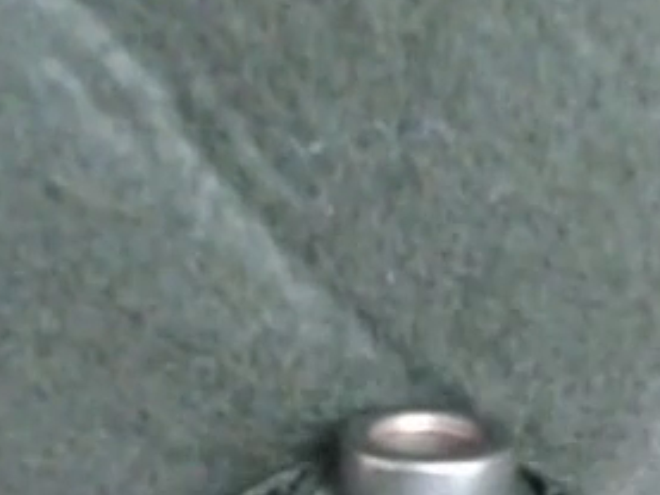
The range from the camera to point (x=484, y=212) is 13.9 cm.
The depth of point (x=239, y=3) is 13.3 cm.
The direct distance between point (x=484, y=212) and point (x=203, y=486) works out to 5.1 cm.
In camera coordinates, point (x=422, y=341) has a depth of 14.2 cm.
